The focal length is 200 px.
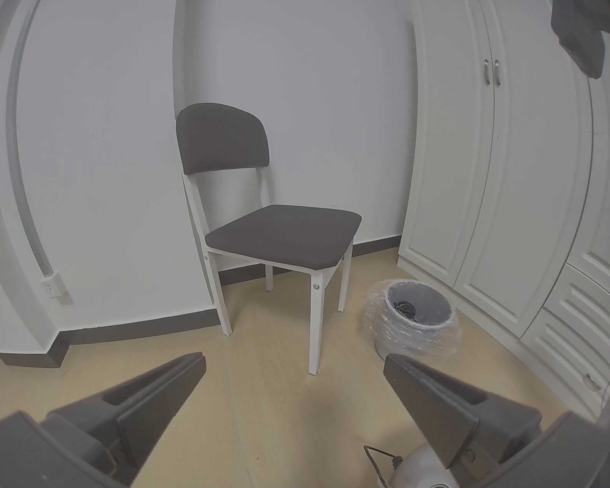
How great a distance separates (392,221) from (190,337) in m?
1.359

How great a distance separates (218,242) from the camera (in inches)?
19.41

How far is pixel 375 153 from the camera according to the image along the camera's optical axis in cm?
105.5

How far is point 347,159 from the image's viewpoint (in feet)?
3.308

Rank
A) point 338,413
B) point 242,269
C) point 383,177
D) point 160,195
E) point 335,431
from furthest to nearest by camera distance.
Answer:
point 383,177 → point 242,269 → point 160,195 → point 338,413 → point 335,431

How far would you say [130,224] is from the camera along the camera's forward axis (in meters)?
0.489

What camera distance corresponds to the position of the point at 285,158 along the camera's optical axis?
0.889 metres

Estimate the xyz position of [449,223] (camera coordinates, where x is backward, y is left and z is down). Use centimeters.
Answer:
(-82.4, -68.1, -10.3)

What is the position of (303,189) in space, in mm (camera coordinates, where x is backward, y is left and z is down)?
(-985, 7, -273)

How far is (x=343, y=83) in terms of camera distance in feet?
2.713

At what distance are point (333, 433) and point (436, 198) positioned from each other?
1.035 metres

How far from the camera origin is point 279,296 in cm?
94.4

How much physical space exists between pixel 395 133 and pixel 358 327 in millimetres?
1091

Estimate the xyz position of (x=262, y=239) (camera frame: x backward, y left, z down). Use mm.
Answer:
(-471, 101, -11)

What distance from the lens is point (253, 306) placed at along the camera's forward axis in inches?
34.29

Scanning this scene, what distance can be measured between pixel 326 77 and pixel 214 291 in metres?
1.053

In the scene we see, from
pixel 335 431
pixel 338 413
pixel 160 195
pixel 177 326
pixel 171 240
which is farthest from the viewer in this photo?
pixel 177 326

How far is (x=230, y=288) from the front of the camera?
983 mm

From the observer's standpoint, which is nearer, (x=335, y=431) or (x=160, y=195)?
(x=335, y=431)

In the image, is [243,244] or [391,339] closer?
[243,244]

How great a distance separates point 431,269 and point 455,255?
0.169m

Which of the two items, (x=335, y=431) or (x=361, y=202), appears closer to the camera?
(x=335, y=431)

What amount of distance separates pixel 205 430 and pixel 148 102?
93.6cm
